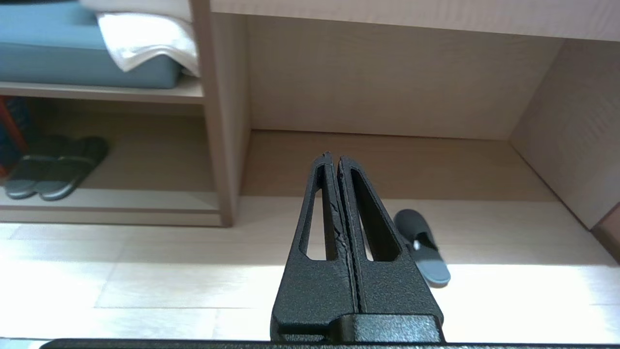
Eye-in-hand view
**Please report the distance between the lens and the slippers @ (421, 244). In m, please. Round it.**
0.93 m

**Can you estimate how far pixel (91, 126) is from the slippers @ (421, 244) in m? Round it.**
1.21 m

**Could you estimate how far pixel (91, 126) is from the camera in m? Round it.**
1.13 m

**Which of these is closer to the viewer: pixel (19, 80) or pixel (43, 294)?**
Pixel (19, 80)

